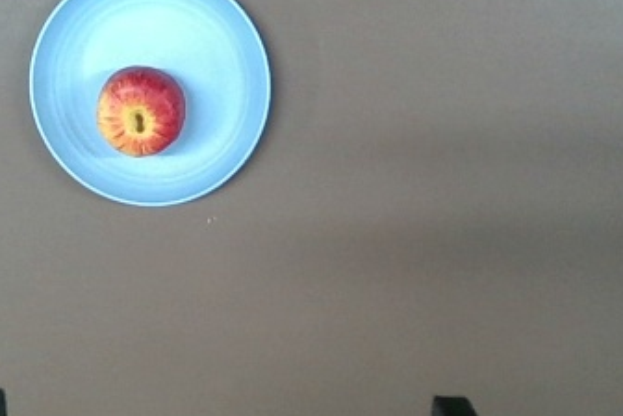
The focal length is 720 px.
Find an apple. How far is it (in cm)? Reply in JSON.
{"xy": [141, 112], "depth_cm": 55.8}
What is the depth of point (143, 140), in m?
0.563
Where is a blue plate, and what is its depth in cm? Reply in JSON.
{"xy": [214, 26], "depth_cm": 60.0}
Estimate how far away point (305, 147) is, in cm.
62.7
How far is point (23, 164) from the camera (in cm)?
62.7
